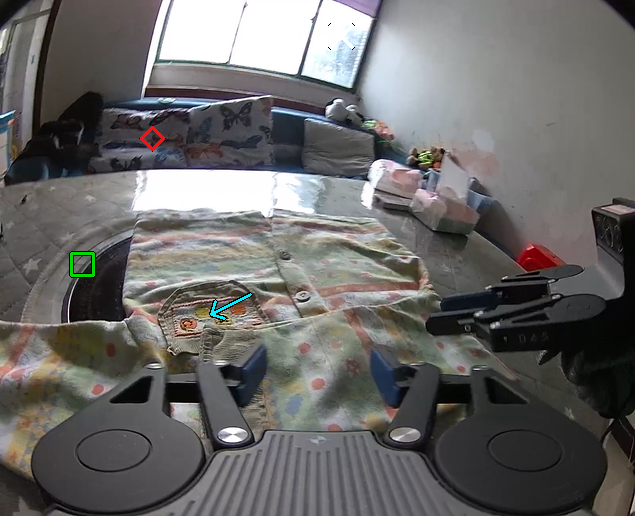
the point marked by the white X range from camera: 2.26 meters
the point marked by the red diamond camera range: 1.39 meters
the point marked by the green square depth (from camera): 0.22 meters
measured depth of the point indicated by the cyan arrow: 0.22 meters
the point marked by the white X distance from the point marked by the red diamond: 2.23 meters
